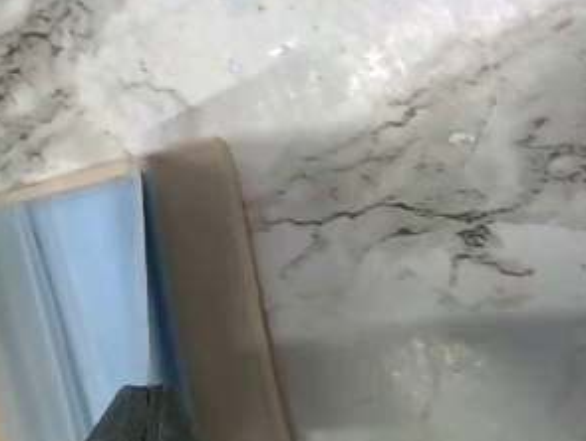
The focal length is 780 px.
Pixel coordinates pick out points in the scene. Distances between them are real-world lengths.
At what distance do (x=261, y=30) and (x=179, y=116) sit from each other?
30 mm

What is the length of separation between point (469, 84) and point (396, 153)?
1.9 cm

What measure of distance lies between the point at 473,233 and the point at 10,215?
0.143 metres

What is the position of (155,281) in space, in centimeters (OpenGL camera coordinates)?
(-3.5, -1.6, -19.8)

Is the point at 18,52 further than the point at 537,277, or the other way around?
the point at 18,52

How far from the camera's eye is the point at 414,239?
0.156 m

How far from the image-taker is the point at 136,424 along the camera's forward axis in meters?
0.114

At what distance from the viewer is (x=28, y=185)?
0.223 m

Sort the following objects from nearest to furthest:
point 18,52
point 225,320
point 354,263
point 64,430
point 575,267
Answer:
point 575,267 → point 354,263 → point 225,320 → point 18,52 → point 64,430

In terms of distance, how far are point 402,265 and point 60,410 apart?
132mm

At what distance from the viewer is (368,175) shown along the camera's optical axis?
0.159m

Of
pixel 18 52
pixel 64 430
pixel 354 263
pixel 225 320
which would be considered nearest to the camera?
pixel 354 263

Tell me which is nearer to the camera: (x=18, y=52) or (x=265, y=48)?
(x=265, y=48)

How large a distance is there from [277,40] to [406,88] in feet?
0.098

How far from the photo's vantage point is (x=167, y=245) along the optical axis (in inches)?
7.64

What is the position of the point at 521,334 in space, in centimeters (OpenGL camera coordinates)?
(4.1, -2.1, -14.8)

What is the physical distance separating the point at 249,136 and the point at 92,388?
0.321 ft

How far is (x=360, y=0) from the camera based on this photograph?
0.497ft

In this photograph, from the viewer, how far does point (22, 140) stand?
219mm

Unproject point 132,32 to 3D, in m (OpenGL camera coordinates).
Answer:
(-0.038, 0.044, -0.186)

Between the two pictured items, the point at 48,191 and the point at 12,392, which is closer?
the point at 48,191

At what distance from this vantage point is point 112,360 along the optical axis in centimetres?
21.5

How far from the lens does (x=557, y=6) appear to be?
0.133 meters
